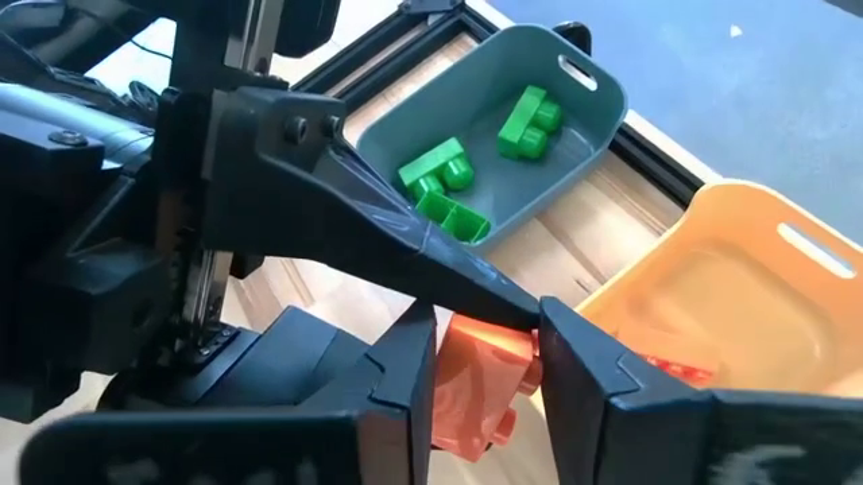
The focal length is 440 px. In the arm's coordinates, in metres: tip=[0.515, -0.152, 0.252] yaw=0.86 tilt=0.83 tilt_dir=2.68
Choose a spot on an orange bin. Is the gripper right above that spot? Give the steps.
Orange bin: at (728, 310)
Where the gripper would land: (481, 318)
Offset right in the image ≈ 0.142 m
Offset up in the image ≈ 0.062 m
Image right, in the arm's axes = (cos(yaw), sin(yaw)) = (cos(0.86), sin(0.86)) = (0.652, 0.758)
Image up, in the arm's axes = (-sin(yaw), cos(yaw)) = (-0.758, 0.652)
Move = offset right × image right + offset up × image up = 0.142 × (0.652, 0.758) + 0.062 × (-0.758, 0.652) = (0.046, 0.148) m
New position = tip + move = (0.515, -0.152) + (0.046, 0.148) = (0.561, -0.004) m
Length of the move = √(0.046² + 0.148²) = 0.155 m
Lined up (within 0.02 m)? 0.155 ≥ 0.02, so no
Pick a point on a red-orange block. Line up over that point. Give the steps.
Red-orange block: at (476, 380)
Where the gripper would land: (481, 318)
Offset right in the image ≈ -0.001 m
Offset up in the image ≈ -0.016 m
Image right, in the arm's axes = (cos(yaw), sin(yaw)) = (cos(0.86), sin(0.86)) = (0.652, 0.758)
Image up, in the arm's axes = (-sin(yaw), cos(yaw)) = (-0.758, 0.652)
Move = offset right × image right + offset up × image up = -0.001 × (0.652, 0.758) + (-0.016) × (-0.758, 0.652) = (0.011, -0.011) m
New position = tip + move = (0.515, -0.152) + (0.011, -0.011) = (0.526, -0.163) m
Length of the move = √(0.011² + (-0.011)²) = 0.016 m
Lined up to begin with (within 0.02 m)? 0.016 < 0.02, so yes
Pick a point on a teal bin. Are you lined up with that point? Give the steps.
Teal bin: at (472, 101)
Where the gripper would land: (481, 318)
Offset right in the image ≈ -0.037 m
Offset up in the image ≈ 0.273 m
Image right, in the arm's axes = (cos(yaw), sin(yaw)) = (cos(0.86), sin(0.86)) = (0.652, 0.758)
Image up, in the arm's axes = (-sin(yaw), cos(yaw)) = (-0.758, 0.652)
Move = offset right × image right + offset up × image up = -0.037 × (0.652, 0.758) + 0.273 × (-0.758, 0.652) = (-0.231, 0.150) m
New position = tip + move = (0.515, -0.152) + (-0.231, 0.150) = (0.284, -0.002) m
Length of the move = √((-0.231)² + 0.150²) = 0.275 m
Lined up (within 0.02 m)? 0.275 ≥ 0.02, so no
